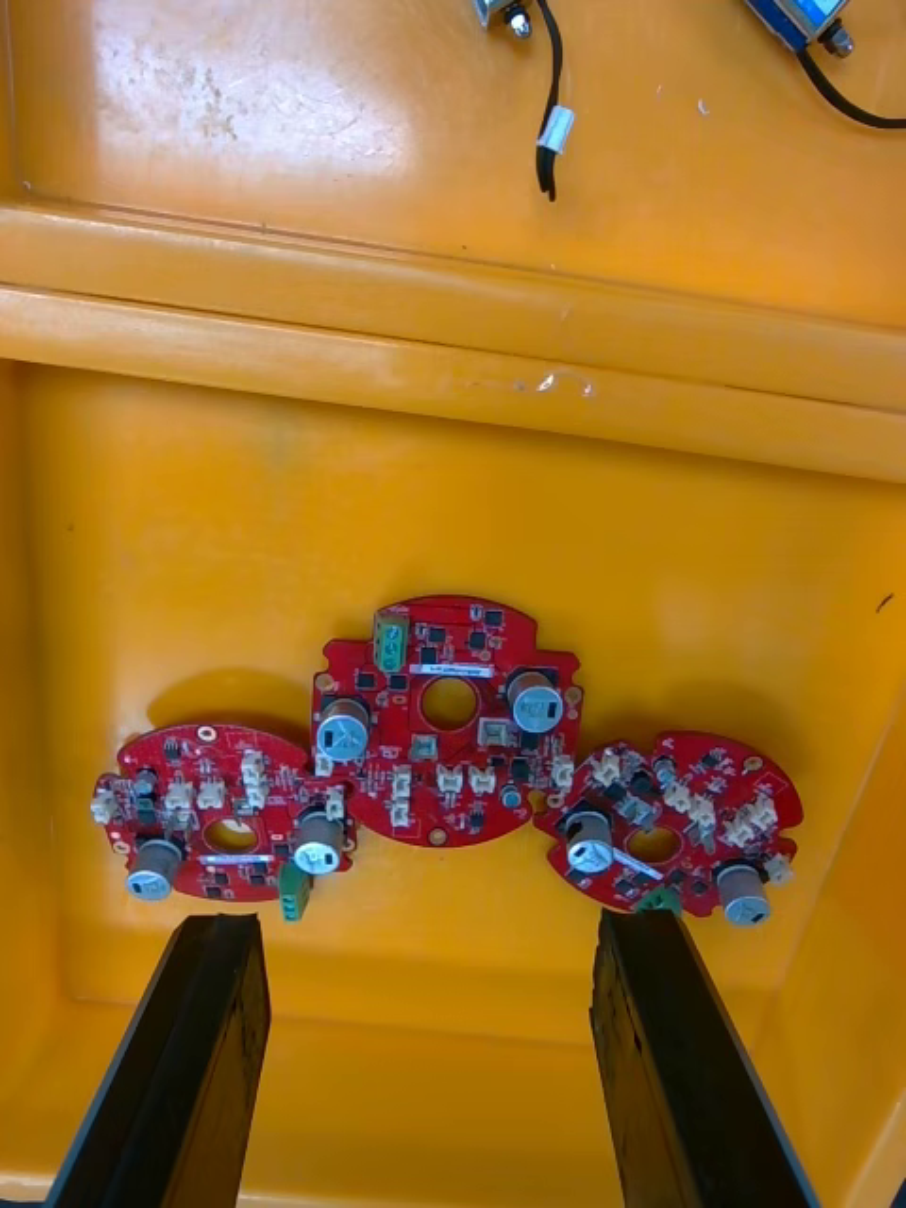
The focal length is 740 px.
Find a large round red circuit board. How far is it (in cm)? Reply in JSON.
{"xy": [678, 816], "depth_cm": 26.6}
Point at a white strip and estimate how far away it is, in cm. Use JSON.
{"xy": [557, 127], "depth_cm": 19.4}
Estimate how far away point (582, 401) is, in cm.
16.1
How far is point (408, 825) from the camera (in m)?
0.262
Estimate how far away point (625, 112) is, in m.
0.197
